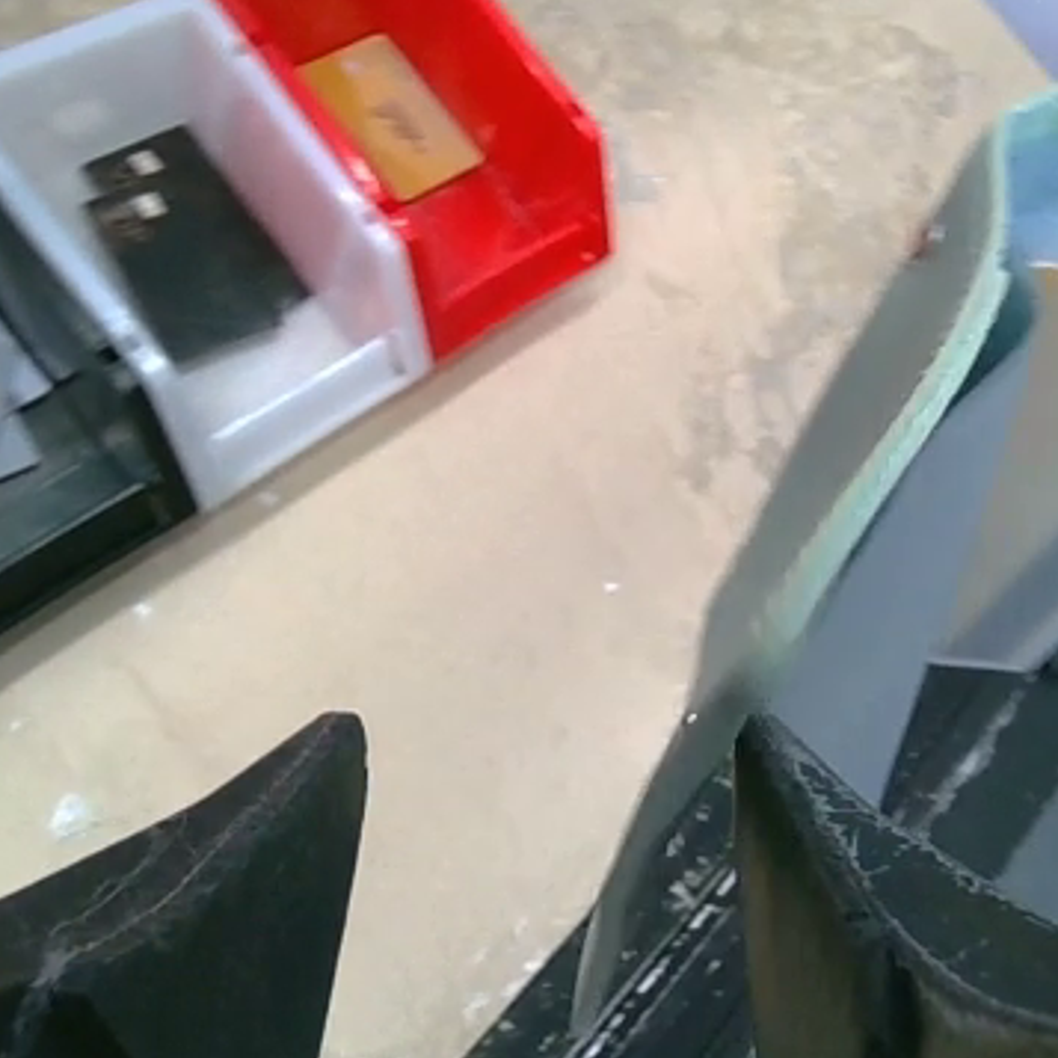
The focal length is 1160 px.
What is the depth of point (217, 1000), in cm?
9.0
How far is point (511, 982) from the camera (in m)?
0.49
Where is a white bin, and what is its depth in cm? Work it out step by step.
Pixel: (78, 93)
Opposite edges: (65, 31), (336, 427)
Apparent span = sqrt((336 - 65)**2 + (427 - 31)**2) = 480 px
Real span ~ 18.6 cm
Depth = focal length * real span / apparent span = 1160 * 18.6 / 480 = 45.0 cm
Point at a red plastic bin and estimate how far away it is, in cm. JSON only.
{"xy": [505, 232], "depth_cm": 59.0}
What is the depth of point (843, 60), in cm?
73.0
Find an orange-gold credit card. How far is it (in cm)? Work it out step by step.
Pixel: (395, 120)
Opposite edges: (341, 50), (442, 182)
Apparent span = sqrt((442 - 341)**2 + (182 - 50)**2) = 166 px
Real span ~ 8.5 cm
Depth = focal length * real span / apparent span = 1160 * 8.5 / 166 = 59.4 cm
